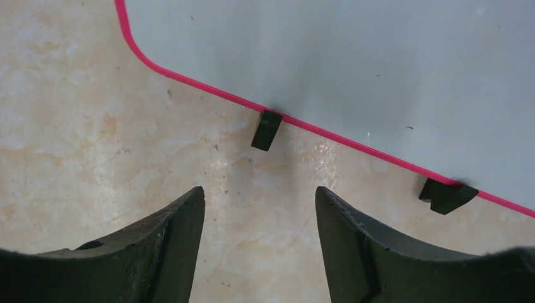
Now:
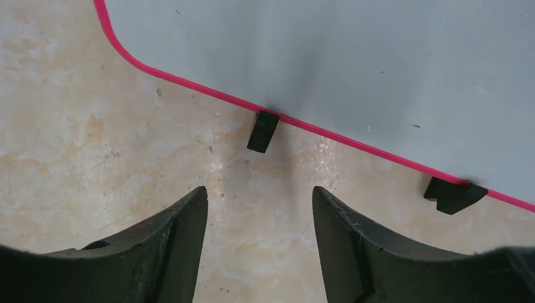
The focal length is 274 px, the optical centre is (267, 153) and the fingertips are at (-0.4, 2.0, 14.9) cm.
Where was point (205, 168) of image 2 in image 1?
[211, 165]
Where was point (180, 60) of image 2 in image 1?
[191, 62]
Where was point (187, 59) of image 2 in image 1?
[198, 61]
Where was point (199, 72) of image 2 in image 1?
[207, 73]
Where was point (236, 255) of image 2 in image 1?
[237, 251]
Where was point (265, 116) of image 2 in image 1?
[268, 116]
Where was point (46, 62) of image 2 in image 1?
[66, 63]
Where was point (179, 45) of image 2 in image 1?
[191, 48]
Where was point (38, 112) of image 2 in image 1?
[56, 109]
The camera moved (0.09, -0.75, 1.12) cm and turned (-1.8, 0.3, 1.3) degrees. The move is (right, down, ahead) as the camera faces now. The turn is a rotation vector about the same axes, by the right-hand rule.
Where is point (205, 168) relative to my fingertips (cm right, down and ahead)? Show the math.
Match in image 1: (211, 165)
Lens distortion: small
With the camera's turn undone = (211, 165) rotated by (1.8, -0.3, -1.3) degrees = (210, 158)
Disparity in y = 158 − 168 = -10 px
Pixels from centre = 158 − 153 = 5 px
Depth = (focal length × move down − pixels from centre × move ahead) / disparity = (274 × (-0.75) − 5 × 1.12) / (-10) = (-205.5 − 5.6) / (-10) = -211.1 / (-10) = 21.1 cm
Right of the camera = (x − centre x) × depth / focal length = (205 − 267) × 21.1 / 274 = -4.8 cm
Down from the camera = (y − centre y) × depth / focal length = (168 − 153) × 21.1 / 274 = 1.2 cm
From the fingertips = (right, down, depth) − fingertips = (-4.8, 1.2, 21.1) − (-0.4, 2.0, 14.9) = (-4.4, -0.8, 6.2) cm
Between the fingers? no
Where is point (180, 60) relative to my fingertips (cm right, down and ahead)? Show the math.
Match in image 1: (191, 62)
Lens distortion: small
With the camera's turn undone = (191, 62) rotated by (1.8, -0.3, -1.3) degrees = (186, 54)
Disparity in x = 186 − 180 = 6 px, too small to triangulate
Depth ≈ 16.1 cm
Right of the camera = (x − centre x) × depth / focal length = (180 − 267) × 16.1 / 274 = -5.1 cm
Down from the camera = (y − centre y) × depth / focal length = (60 − 153) × 16.1 / 274 = -5.5 cm
From the fingertips = (right, down, depth) − fingertips = (-5.1, -5.5, 16.1) − (-0.4, 2.0, 14.9) = (-4.7, -7.5, 1.2) cm
Between the fingers? no
